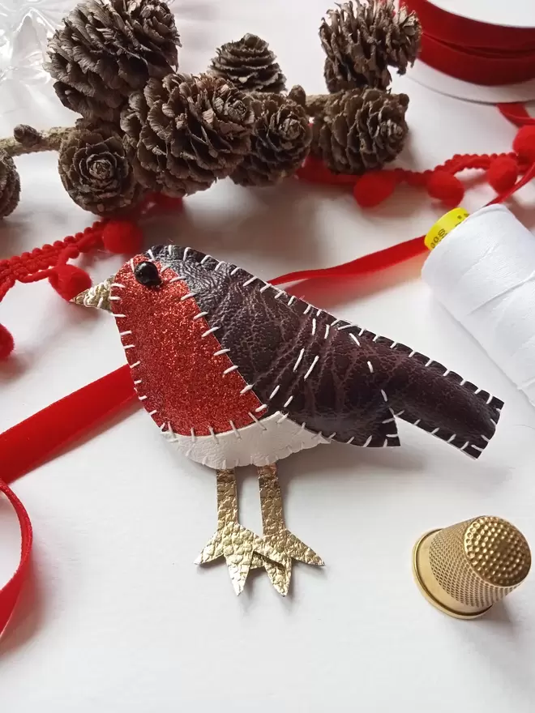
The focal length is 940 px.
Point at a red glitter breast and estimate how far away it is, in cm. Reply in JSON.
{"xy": [177, 357], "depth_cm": 20.2}
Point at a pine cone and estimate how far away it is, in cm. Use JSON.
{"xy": [186, 132], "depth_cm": 21.7}
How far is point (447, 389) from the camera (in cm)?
20.4
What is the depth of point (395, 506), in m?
0.210
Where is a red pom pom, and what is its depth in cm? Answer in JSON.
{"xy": [69, 281], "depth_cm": 23.0}
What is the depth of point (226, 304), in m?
0.202
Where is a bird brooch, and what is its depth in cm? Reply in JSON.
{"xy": [269, 388], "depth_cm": 20.0}
